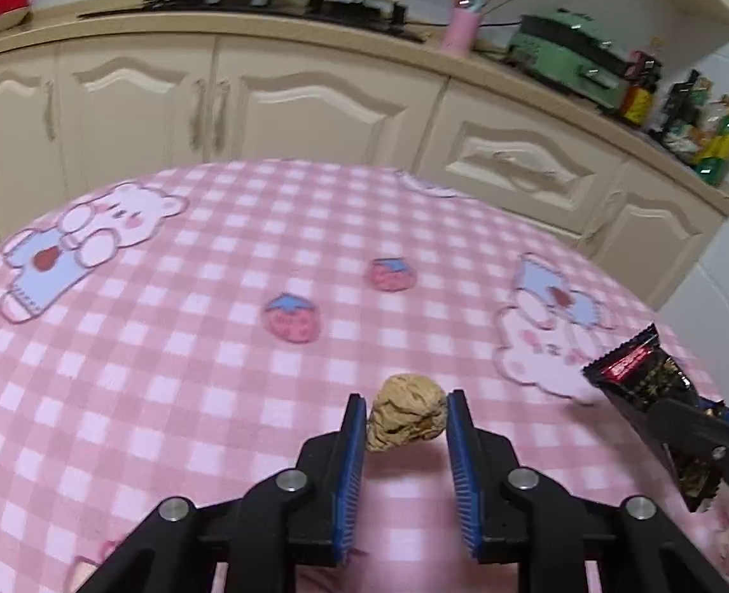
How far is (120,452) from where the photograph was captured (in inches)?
4.58

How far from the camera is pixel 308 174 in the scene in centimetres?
29.2

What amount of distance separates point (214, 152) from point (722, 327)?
4.070ft

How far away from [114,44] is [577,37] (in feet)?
3.057

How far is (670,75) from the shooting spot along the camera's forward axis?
31.52 inches

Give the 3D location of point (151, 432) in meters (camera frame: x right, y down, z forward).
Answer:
(-0.082, 0.050, 0.126)

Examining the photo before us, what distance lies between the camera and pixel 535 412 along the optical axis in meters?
0.172

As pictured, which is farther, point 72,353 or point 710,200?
point 710,200

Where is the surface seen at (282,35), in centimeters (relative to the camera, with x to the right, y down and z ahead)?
(-14.9, -43.5, 54.2)

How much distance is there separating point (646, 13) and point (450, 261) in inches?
54.23

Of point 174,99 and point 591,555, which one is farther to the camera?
point 174,99

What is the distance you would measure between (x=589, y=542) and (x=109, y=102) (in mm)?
905

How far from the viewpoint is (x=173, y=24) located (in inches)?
20.21

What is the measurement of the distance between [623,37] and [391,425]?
144.0cm

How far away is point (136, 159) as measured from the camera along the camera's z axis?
0.690 metres

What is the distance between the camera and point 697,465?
4.33 inches

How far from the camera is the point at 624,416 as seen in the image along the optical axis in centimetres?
14.6

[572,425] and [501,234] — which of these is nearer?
[572,425]

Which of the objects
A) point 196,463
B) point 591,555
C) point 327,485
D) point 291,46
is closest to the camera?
point 591,555

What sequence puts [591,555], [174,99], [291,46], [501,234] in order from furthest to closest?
[174,99]
[291,46]
[501,234]
[591,555]

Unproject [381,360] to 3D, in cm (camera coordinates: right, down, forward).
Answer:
(0.8, 2.9, 17.8)

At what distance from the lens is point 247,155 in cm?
69.6

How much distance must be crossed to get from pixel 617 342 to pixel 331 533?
243mm
